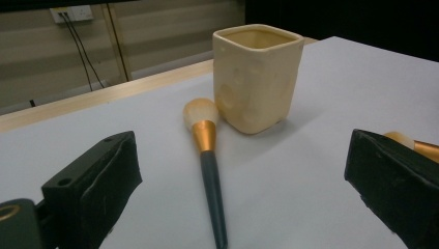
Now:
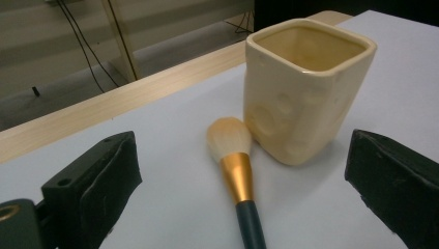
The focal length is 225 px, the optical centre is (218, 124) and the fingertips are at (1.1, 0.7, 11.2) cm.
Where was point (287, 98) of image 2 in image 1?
[239, 71]
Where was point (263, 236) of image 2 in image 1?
[219, 175]
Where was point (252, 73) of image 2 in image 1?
[217, 58]
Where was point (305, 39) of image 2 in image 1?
[261, 39]
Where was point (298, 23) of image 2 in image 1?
[256, 27]
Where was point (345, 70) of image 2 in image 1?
[277, 50]
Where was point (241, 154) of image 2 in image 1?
[208, 121]
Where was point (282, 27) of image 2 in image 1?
[243, 28]
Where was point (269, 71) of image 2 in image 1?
[227, 53]
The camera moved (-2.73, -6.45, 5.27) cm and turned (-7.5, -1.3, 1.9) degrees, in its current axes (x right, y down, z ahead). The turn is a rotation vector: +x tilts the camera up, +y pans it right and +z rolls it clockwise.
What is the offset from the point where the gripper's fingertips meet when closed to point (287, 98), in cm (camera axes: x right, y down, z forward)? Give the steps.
In image 1: (239, 71)
Lens distortion: small
Without the rotation = (239, 71) rotated by (7.5, 1.3, -1.9) degrees = (243, 38)
Shift in y = 38 - 98 = -60 px
Pixels from centre = 38 - 124 = -86 px
Depth = (focal length × move down - pixels from centre × move ahead) / shift = (225 × (-6.45) - (-86) × 5.27) / (-60) = (-1451.25 - (-453.22)) / (-60) = -998.03 / (-60) = 16.6 cm
Right of the camera = (x - centre x) × depth / focal length = (287 - 218) × 16.6 / 225 = 5.1 cm
Down from the camera = (y - centre y) × depth / focal length = (98 - 124) × 16.6 / 225 = -1.9 cm
Offset = (right, down, depth) - fingertips = (5.1, -1.9, 16.6) - (1.1, 0.7, 11.2) = (4.0, -2.6, 5.4) cm
Would closing now pinch that exact spot? no
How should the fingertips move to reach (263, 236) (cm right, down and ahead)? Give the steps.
In image 1: (219, 175)
Lens distortion: small
Without the rotation = (219, 175) rotated by (7.5, 1.3, -1.9) degrees = (225, 145)
Shift in y = 145 - 236 = -91 px
Pixels from centre = 145 - 124 = 21 px
Depth = (focal length × move down - pixels from centre × move ahead) / shift = (225 × (-6.45) - 21 × 5.27) / (-91) = (-1451.25 - 110.67) / (-91) = -1561.92 / (-91) = 17.2 cm
Right of the camera = (x - centre x) × depth / focal length = (263 - 218) × 17.2 / 225 = 3.4 cm
Down from the camera = (y - centre y) × depth / focal length = (236 - 124) × 17.2 / 225 = 8.6 cm
Offset = (right, down, depth) - fingertips = (3.4, 8.6, 17.2) - (1.1, 0.7, 11.2) = (2.3, 7.9, 6.0) cm
Would closing now pinch that exact spot? no
